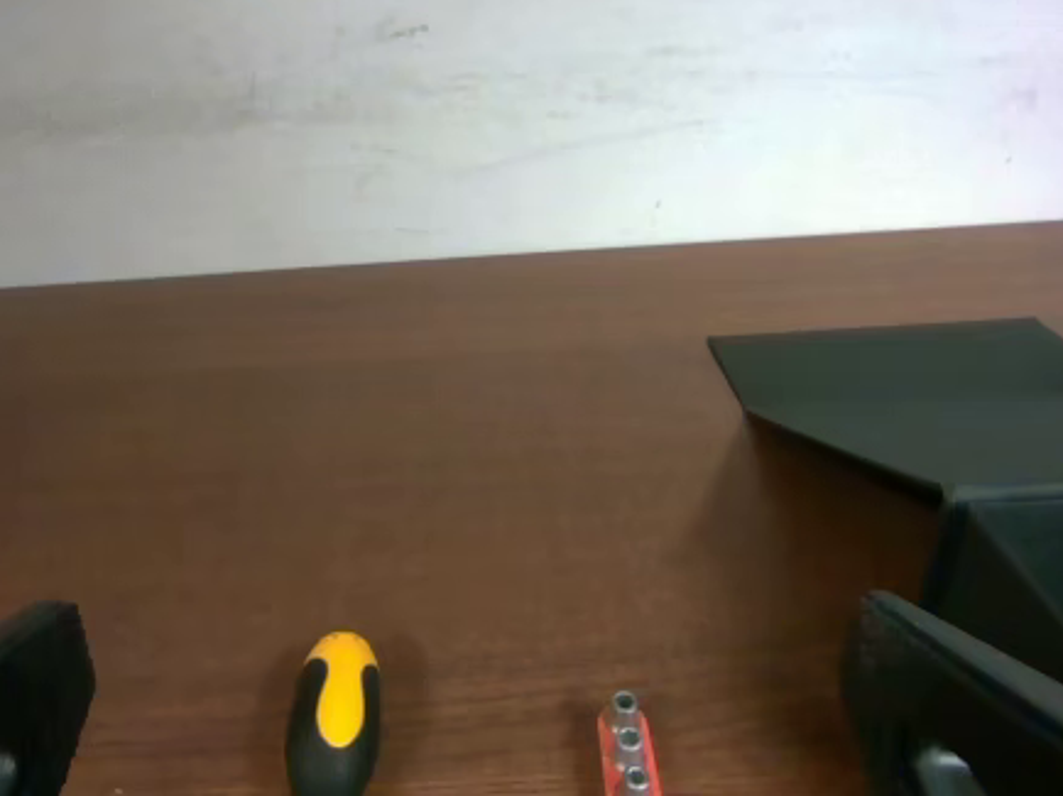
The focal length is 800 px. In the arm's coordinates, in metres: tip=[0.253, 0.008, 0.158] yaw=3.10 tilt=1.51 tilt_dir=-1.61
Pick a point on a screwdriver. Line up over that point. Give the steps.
Screwdriver: pixel (334, 721)
Going straight down, the gripper lands: below the image
Gap right in the image ≈ -0.050 m
Gap up in the image ≈ 0.090 m
Image right, in the arm's axes = (cos(yaw), sin(yaw)) = (cos(3.10), sin(3.10)) = (-0.999, 0.042)
Image up, in the arm's axes = (-sin(yaw), cos(yaw)) = (-0.042, -0.999)
Move = gap right · image right + gap up · image up = -0.050 · (-0.999, 0.042) + 0.090 · (-0.042, -0.999) = (0.046, -0.092) m
Target = tip + move = (0.253, 0.008) + (0.046, -0.092) = (0.299, -0.084) m
Distance to move = √(0.046² + (-0.092)²) = 0.103 m
Lined up before the move (within 0.02 m)? 0.103 ≥ 0.02, so no
